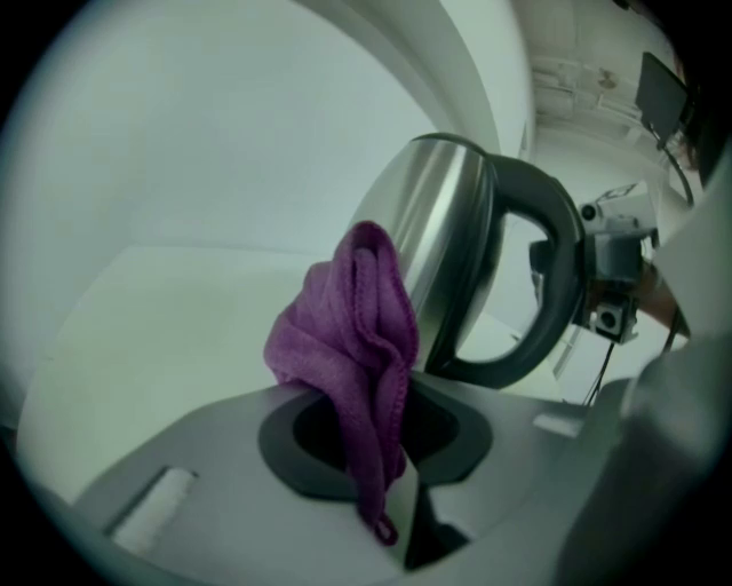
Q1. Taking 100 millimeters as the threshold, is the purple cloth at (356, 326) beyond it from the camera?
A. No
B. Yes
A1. A

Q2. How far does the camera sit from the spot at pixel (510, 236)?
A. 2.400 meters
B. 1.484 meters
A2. B

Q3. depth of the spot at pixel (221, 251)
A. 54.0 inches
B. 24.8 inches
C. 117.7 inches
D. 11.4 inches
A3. D

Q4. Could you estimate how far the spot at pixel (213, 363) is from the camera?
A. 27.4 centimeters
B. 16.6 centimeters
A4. B

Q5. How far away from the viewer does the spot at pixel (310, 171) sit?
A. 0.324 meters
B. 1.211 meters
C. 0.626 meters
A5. A

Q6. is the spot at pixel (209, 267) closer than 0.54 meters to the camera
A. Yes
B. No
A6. A

